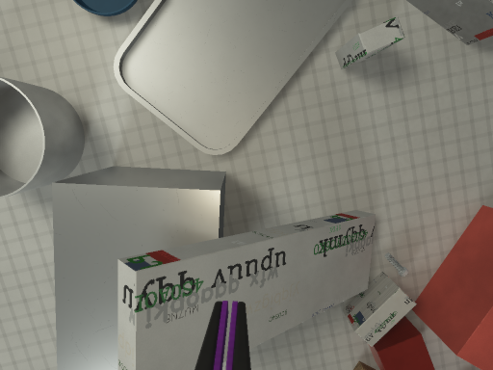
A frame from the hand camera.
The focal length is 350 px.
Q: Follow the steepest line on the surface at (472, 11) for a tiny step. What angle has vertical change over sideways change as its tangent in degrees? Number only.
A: 90
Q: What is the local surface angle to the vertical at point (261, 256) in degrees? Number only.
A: 49
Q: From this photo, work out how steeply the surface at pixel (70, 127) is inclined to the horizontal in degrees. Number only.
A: 89
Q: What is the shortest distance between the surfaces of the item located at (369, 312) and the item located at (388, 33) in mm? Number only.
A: 202
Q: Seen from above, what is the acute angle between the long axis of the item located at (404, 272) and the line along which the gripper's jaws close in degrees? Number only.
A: 45
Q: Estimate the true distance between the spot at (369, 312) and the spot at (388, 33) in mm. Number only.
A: 239
